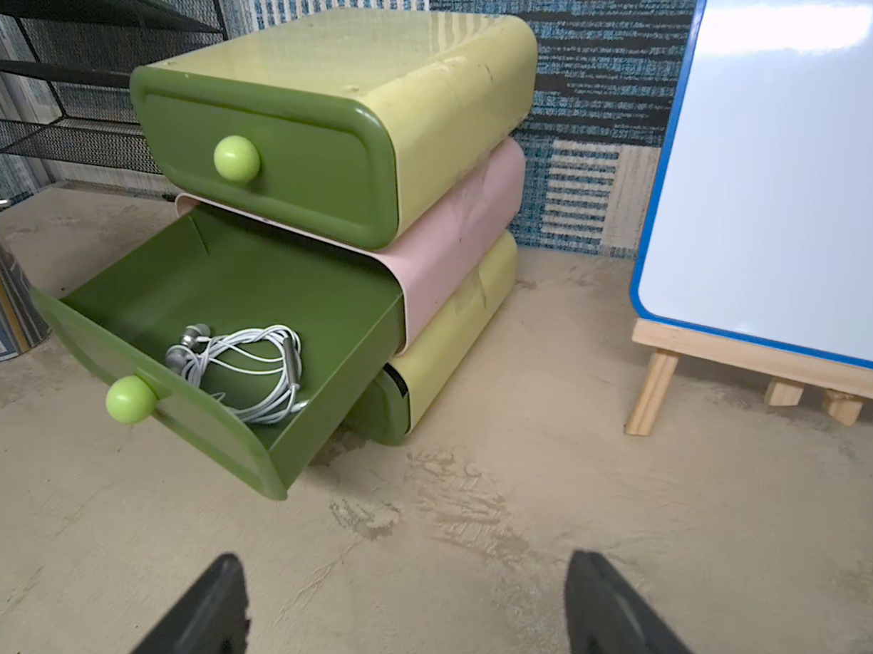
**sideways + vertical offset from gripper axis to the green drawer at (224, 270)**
15.1 cm left, 5.8 cm down

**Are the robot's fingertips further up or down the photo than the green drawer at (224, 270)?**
down

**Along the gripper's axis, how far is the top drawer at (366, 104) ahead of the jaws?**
17.4 cm

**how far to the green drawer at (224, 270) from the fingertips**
33.6 cm

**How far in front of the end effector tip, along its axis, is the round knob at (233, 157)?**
20.7 cm

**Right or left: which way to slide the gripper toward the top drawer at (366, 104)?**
left

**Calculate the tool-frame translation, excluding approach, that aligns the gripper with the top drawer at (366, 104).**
2.1 cm left, 6.8 cm up

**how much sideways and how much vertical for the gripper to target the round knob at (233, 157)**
9.8 cm left, 4.0 cm up

